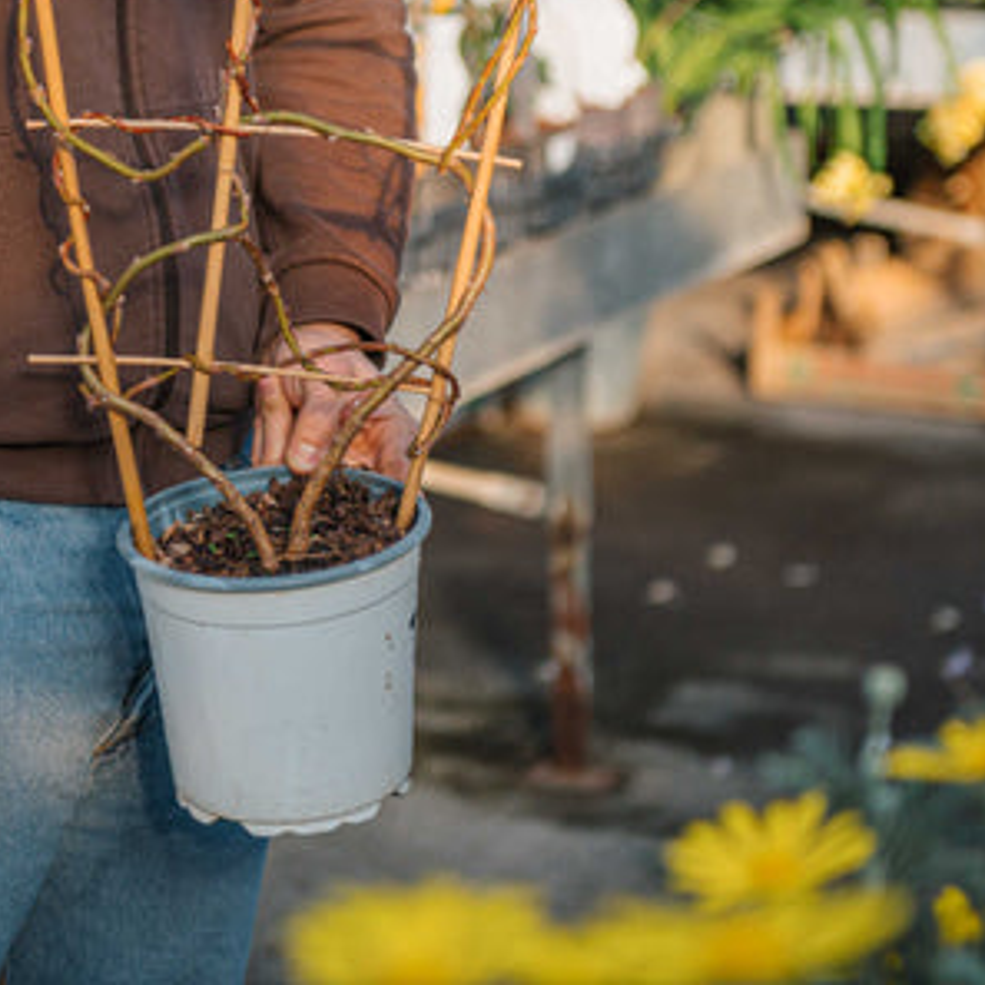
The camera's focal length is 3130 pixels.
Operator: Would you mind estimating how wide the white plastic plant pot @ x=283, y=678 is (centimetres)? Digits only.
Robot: 14
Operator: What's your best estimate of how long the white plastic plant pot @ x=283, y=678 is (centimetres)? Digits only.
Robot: 20
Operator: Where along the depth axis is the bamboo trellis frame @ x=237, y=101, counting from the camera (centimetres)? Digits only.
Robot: 172
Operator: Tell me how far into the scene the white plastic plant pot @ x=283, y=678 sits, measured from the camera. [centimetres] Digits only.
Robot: 166
